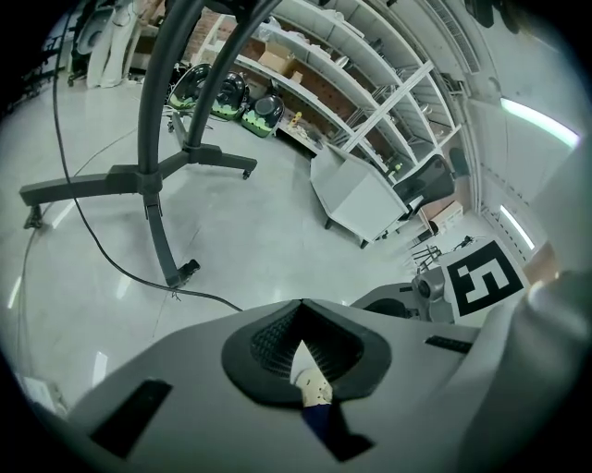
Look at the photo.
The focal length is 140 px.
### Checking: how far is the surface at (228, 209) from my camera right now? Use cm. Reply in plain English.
Maybe 49.6 cm.

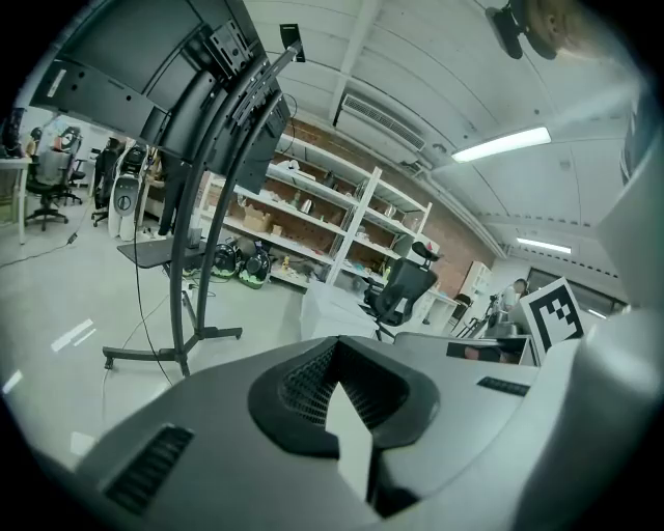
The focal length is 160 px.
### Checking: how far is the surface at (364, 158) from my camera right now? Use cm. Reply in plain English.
Maybe 247.6 cm.

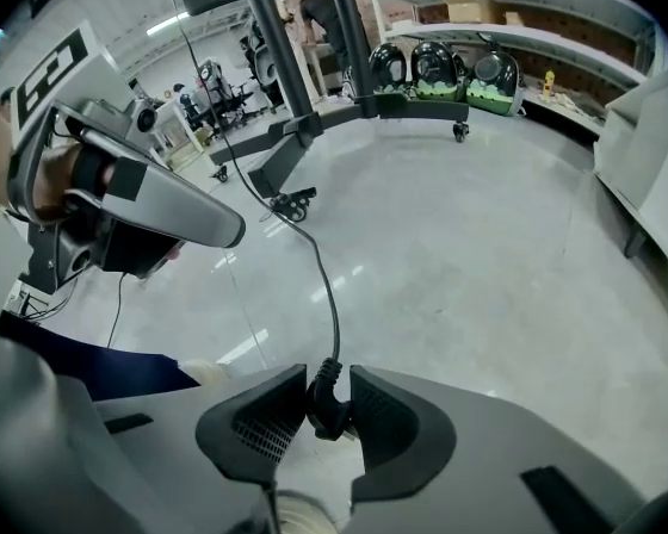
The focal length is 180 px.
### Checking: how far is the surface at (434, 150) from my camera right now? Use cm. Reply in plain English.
Maybe 41.2 cm.

